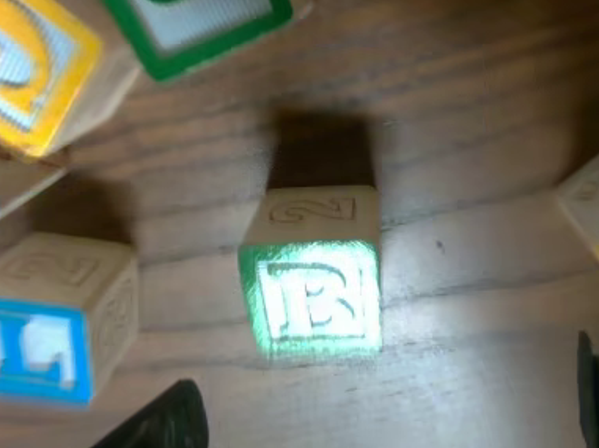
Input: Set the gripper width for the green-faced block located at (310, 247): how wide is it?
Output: 0.030 m
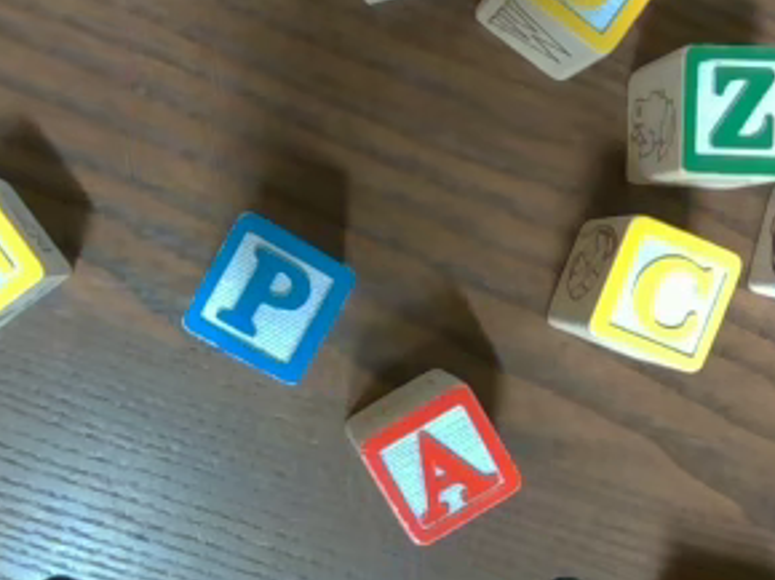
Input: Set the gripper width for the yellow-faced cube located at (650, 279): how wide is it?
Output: 0.038 m
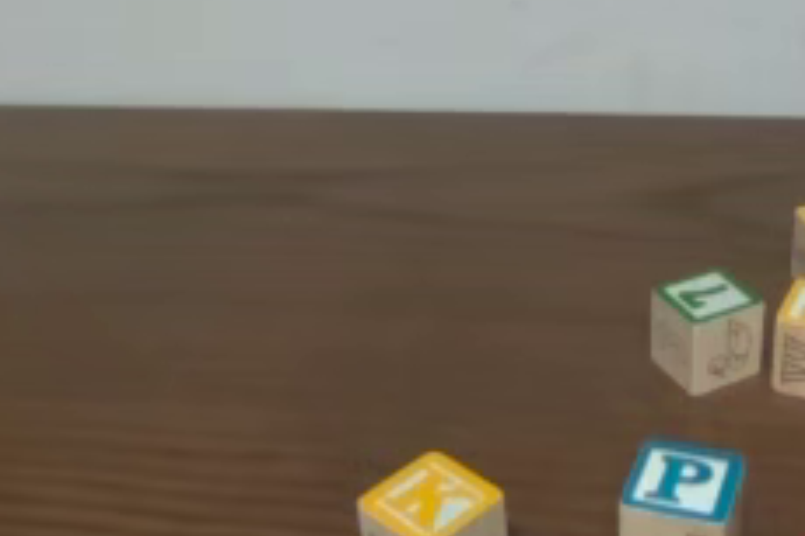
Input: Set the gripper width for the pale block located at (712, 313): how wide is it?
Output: 0.038 m
